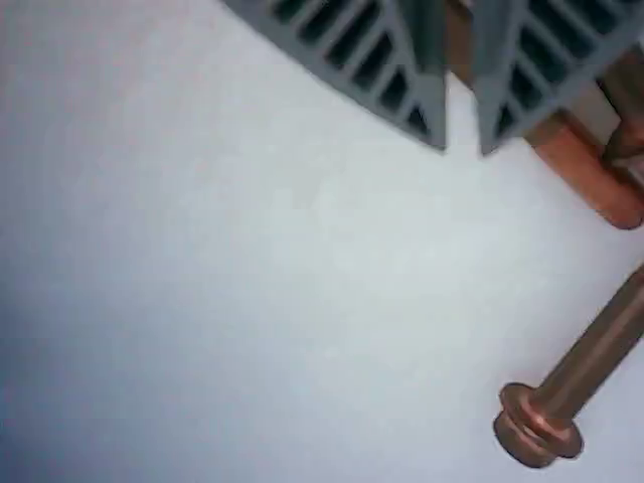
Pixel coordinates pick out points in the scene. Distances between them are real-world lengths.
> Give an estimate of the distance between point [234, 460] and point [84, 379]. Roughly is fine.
65mm.
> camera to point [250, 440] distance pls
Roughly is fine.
158mm.
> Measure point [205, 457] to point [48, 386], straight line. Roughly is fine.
66mm.
